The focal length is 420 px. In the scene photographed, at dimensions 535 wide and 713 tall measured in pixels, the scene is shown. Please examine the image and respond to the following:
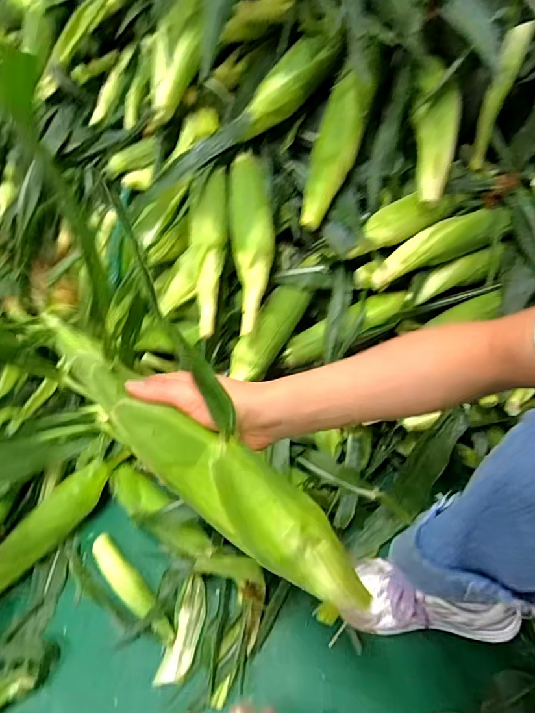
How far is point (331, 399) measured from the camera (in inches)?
14.10

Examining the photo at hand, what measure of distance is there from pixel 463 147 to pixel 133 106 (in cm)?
55.9

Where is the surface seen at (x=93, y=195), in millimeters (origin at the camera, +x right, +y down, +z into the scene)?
(-304, -282, 741)

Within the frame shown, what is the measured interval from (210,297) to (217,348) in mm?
98

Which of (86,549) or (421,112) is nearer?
(421,112)

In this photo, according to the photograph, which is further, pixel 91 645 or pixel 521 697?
pixel 91 645

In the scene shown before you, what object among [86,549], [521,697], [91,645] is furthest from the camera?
[86,549]

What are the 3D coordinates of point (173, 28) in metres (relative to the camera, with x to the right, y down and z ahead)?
(-0.131, -0.455, 0.587)

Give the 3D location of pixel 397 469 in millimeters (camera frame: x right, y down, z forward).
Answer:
(223, 195, 730)

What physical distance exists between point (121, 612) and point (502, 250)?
2.536 feet

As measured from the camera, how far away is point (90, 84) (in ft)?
2.542

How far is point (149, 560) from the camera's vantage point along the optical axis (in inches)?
26.83

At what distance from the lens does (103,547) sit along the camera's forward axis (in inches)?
26.41

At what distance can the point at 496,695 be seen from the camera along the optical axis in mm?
544

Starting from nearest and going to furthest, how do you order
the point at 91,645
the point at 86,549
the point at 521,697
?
the point at 521,697 < the point at 91,645 < the point at 86,549

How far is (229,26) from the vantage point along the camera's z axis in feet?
1.904

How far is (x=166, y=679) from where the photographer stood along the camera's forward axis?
0.570 metres

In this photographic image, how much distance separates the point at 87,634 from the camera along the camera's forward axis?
62.0 centimetres

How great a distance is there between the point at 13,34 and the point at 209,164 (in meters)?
0.684

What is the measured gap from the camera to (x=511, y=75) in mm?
592

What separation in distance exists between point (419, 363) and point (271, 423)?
136mm

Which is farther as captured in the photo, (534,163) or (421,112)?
(534,163)

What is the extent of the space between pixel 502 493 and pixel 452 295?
0.388 metres
